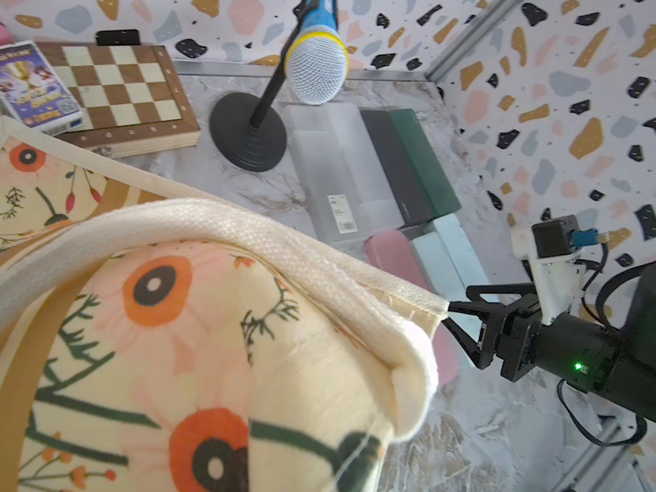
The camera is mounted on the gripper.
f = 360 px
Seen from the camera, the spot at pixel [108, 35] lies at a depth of 42.1 cm.
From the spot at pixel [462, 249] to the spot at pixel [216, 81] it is 46.2 cm.
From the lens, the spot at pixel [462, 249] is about 64.0 cm away.
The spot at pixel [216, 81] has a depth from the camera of 50.7 cm.
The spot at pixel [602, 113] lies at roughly 69.8 cm from the camera.
